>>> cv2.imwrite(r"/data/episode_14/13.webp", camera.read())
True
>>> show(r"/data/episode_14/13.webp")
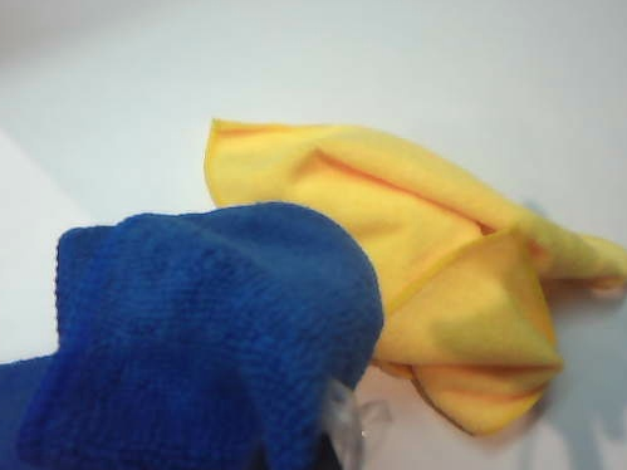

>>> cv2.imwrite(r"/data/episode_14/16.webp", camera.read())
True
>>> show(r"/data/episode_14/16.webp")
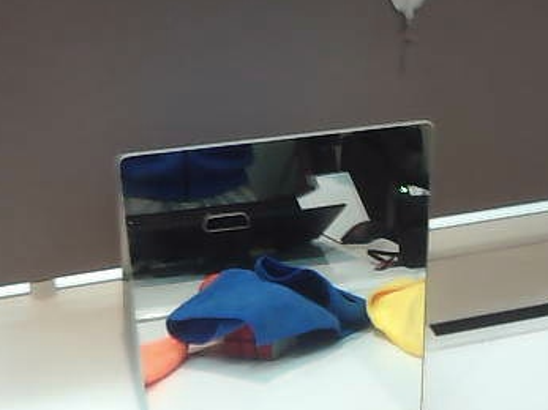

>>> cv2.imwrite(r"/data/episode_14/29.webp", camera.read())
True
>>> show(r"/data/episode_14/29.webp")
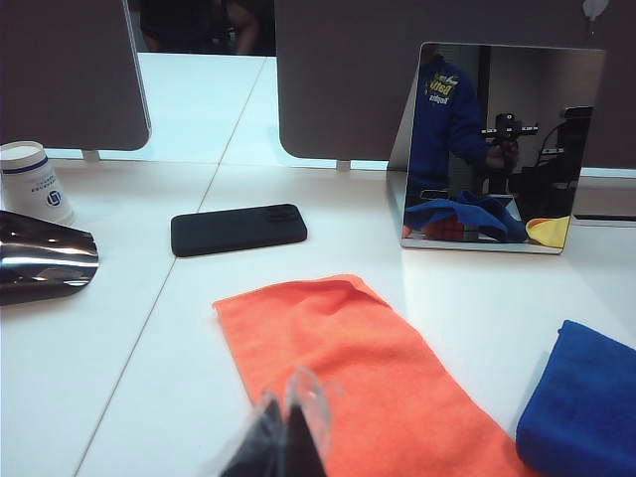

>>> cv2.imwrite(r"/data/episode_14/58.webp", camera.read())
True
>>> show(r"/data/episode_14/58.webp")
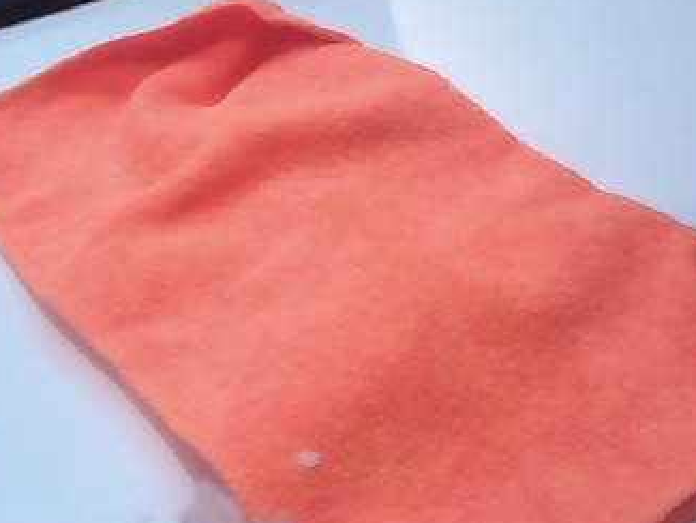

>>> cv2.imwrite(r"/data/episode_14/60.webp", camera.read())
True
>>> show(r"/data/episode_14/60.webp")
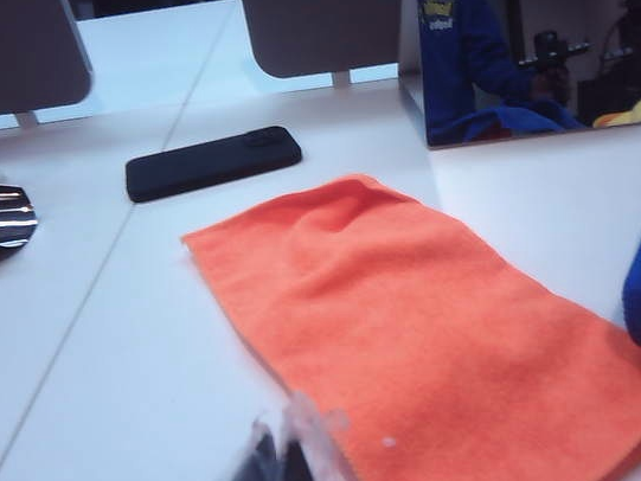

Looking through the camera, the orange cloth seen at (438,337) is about 0.269 m away.
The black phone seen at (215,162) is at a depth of 0.504 m.
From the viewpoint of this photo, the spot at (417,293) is 0.304 m away.
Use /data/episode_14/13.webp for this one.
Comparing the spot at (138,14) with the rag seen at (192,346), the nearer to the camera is the rag seen at (192,346).
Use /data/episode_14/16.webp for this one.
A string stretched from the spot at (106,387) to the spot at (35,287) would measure 0.140 m.
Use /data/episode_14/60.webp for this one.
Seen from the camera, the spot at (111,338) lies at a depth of 0.331 m.
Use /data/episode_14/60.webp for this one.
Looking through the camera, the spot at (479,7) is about 0.455 m away.
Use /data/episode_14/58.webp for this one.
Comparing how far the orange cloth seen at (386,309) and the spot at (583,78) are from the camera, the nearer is the orange cloth seen at (386,309).
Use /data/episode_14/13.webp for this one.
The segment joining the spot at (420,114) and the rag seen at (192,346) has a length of 0.312 m.
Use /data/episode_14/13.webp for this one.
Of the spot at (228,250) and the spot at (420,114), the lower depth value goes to the spot at (228,250).
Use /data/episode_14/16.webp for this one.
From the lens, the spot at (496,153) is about 0.686 m away.
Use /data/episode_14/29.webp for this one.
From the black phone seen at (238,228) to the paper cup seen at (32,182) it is 0.237 m.
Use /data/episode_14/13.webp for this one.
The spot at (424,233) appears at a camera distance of 0.286 m.
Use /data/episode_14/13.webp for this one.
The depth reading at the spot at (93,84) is 0.340 m.
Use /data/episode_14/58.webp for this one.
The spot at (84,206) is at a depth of 0.330 m.
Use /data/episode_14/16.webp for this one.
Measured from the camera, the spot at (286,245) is 0.451 m away.
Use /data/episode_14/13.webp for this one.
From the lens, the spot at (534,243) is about 0.294 m away.
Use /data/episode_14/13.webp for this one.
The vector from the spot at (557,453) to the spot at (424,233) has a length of 0.137 m.
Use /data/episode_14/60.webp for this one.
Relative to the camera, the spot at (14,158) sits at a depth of 0.611 m.
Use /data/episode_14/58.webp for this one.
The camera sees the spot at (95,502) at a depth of 0.244 m.
